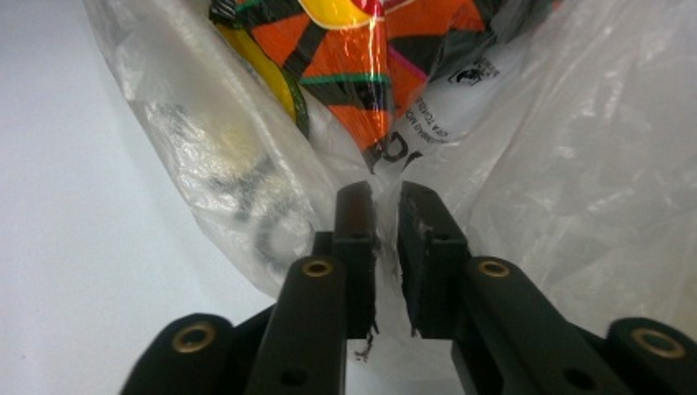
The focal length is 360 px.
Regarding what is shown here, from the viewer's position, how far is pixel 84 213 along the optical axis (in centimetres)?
15.4

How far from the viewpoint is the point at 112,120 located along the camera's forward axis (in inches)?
6.69

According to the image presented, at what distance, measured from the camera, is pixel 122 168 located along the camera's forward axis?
6.34 inches

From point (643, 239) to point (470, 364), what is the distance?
113 mm

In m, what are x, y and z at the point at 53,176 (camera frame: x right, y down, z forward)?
(-0.134, -0.009, 0.161)

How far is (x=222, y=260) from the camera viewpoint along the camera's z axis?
0.475 feet

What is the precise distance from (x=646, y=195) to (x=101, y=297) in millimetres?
225

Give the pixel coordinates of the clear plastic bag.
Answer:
[247,214]

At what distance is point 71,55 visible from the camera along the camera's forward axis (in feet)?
0.605

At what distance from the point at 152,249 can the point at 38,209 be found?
0.057 m

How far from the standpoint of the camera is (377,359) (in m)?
0.115

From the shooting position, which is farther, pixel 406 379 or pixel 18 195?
pixel 18 195

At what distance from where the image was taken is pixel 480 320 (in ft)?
0.205

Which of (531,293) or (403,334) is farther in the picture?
(403,334)

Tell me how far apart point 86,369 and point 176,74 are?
0.115 m

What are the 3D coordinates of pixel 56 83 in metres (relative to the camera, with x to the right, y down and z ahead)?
(-0.147, -0.057, 0.178)

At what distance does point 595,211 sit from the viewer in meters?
0.144

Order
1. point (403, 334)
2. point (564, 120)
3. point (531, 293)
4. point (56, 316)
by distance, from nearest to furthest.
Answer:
point (531, 293), point (403, 334), point (56, 316), point (564, 120)
